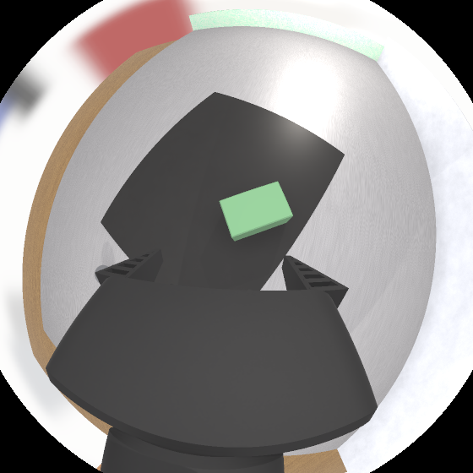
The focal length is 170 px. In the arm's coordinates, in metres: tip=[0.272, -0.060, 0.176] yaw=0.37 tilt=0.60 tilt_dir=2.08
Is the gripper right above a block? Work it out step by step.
Block: pixel (256, 210)
Going straight down, the gripper lands at: (235, 259)
Offset right in the picture ≈ 0.028 m
Offset up in the picture ≈ 0.065 m
Picture right, in the arm's axes = (cos(yaw), sin(yaw)) = (cos(0.37), sin(0.37)) = (0.932, 0.362)
Picture up, in the arm's axes = (-sin(yaw), cos(yaw)) = (-0.362, 0.932)
Move = offset right × picture right + offset up × picture up = 0.028 × (0.932, 0.362) + 0.065 × (-0.362, 0.932) = (0.003, 0.071) m
Target = tip + move = (0.272, -0.060) + (0.003, 0.071) = (0.275, 0.011) m
Length of the move = √(0.003² + 0.071²) = 0.071 m
Lined up (within 0.02 m)? 0.071 ≥ 0.02, so no
